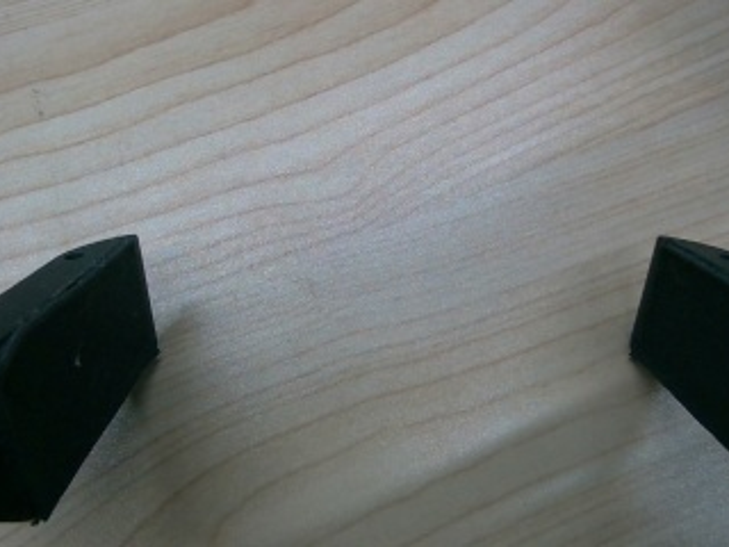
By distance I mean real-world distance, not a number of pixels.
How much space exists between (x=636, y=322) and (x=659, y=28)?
0.289ft

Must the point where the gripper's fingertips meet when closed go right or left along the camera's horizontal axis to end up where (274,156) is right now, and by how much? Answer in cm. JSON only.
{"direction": "left", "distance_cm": 2.7}

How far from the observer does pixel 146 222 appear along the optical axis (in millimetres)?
118

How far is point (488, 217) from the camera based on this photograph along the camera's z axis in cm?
12.1

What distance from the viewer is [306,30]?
135 millimetres

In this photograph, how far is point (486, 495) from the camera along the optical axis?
0.10 metres

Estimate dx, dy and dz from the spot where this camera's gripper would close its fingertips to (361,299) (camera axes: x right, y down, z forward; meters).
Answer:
(-0.006, 0.011, 0.006)

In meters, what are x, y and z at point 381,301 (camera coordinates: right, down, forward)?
(0.004, 0.007, 0.114)

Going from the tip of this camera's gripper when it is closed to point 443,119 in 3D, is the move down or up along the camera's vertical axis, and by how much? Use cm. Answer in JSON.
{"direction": "up", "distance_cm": 3.6}

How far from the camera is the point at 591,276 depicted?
117 millimetres

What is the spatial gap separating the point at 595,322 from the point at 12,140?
0.486ft

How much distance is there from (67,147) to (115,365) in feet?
0.24

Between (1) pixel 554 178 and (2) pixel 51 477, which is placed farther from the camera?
(1) pixel 554 178

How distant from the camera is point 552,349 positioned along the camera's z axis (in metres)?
0.11

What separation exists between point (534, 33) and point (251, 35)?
0.08 metres

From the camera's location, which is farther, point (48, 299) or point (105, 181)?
point (105, 181)

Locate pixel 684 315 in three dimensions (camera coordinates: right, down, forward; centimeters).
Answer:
(5.3, 0.7, 8.1)

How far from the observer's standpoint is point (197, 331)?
0.364 feet

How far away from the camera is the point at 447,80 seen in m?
0.13

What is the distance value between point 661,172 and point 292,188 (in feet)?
0.31

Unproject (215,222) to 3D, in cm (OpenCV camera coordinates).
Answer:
(-3.6, -1.2, 11.9)

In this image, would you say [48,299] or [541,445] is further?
[541,445]

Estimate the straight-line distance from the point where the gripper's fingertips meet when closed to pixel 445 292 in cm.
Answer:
1.8

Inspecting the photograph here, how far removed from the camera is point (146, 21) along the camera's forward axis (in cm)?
13.3
